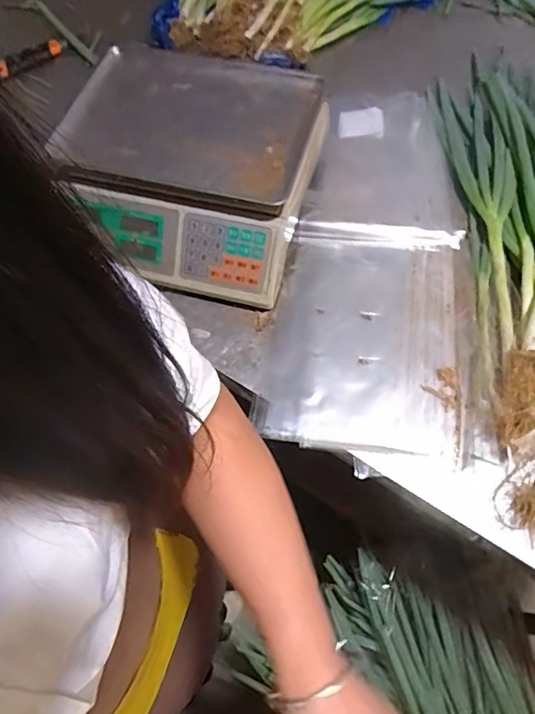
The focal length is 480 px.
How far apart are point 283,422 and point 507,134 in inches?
22.76

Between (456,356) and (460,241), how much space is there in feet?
0.622

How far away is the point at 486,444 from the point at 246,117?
53.7cm

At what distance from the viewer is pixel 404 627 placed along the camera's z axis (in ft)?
2.850

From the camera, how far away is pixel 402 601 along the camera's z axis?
881 millimetres

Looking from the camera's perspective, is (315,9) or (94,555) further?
(315,9)

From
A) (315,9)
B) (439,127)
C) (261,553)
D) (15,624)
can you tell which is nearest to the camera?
(15,624)

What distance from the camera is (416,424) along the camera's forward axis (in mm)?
592

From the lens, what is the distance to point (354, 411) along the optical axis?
60.2cm

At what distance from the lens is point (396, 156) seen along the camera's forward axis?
2.498ft

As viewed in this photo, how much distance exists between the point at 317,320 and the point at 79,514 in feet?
1.472

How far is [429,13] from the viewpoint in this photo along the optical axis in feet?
3.152

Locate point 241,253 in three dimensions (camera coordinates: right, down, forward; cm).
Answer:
(-3.4, -13.5, 63.2)

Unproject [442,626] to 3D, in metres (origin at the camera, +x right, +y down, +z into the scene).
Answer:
(0.316, 0.486, 0.869)

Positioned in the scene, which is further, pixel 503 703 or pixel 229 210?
pixel 503 703

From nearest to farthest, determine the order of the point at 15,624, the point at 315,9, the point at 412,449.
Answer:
1. the point at 15,624
2. the point at 412,449
3. the point at 315,9

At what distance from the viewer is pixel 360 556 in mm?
882

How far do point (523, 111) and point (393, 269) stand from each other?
34.6cm

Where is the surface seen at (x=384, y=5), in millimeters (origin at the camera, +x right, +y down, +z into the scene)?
(234, -700, 959)

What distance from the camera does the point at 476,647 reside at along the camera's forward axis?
85.2 cm

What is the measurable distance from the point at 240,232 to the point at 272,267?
0.200 ft

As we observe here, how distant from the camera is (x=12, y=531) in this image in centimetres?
21.2
